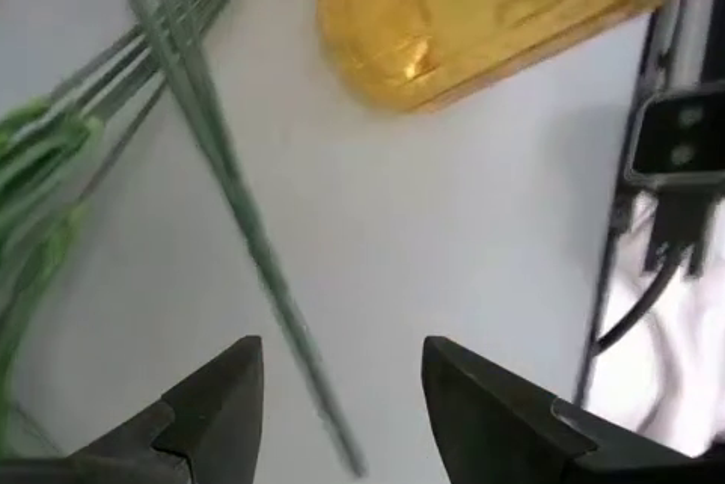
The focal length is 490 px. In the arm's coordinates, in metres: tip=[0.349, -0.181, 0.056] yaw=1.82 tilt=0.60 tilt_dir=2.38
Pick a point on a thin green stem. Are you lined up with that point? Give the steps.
Thin green stem: pixel (250, 243)
Going straight down, the gripper lands at: (240, 328)
Error right in the picture ≈ 0.003 m
Error up in the picture ≈ 0.028 m
Picture right, in the arm's axes = (cos(yaw), sin(yaw)) = (cos(1.82), sin(1.82)) = (-0.247, 0.969)
Picture up, in the arm's axes = (-sin(yaw), cos(yaw)) = (-0.969, -0.247)
Move = error right × picture right + error up × picture up = 0.003 × (-0.247, 0.969) + 0.028 × (-0.969, -0.247) = (-0.028, -0.004) m
New position = tip + move = (0.349, -0.181) + (-0.028, -0.004) = (0.321, -0.185) m
Distance to move = √((-0.028)² + (-0.004)²) = 0.028 m
Lined up (within 0.02 m)? 0.028 ≥ 0.02, so no
